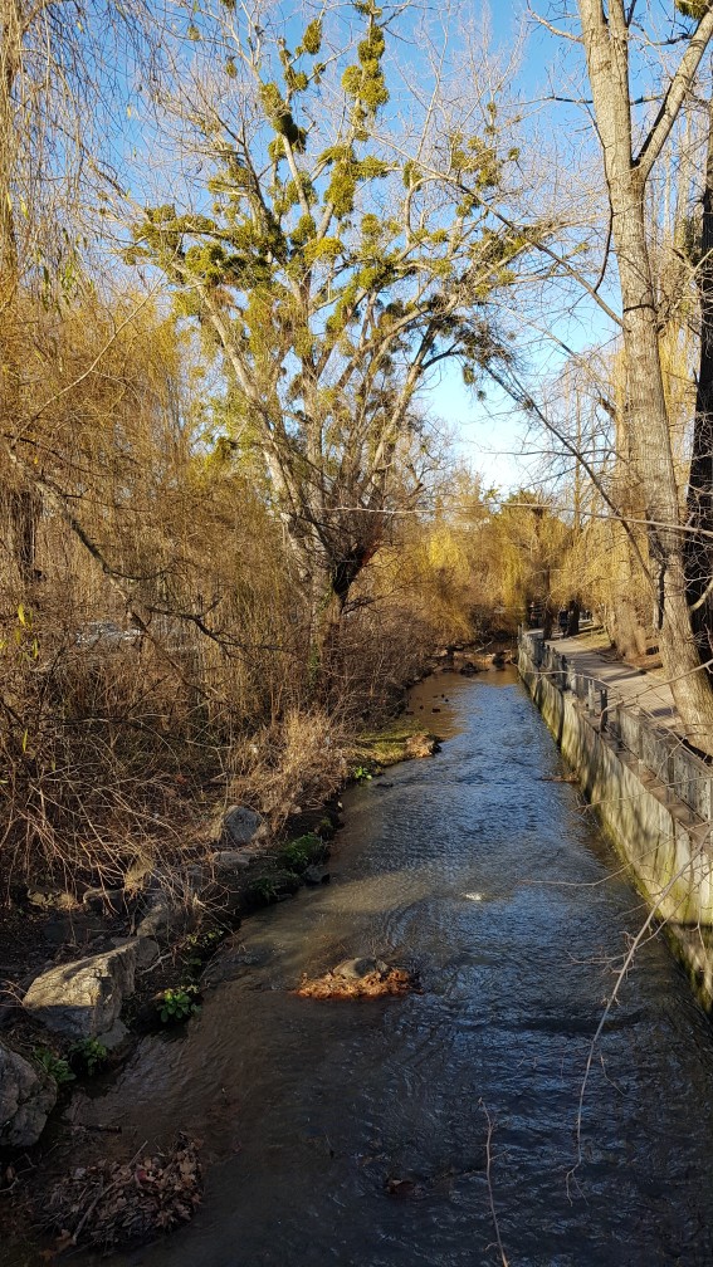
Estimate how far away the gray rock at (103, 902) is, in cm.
749.6
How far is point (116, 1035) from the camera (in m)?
5.973
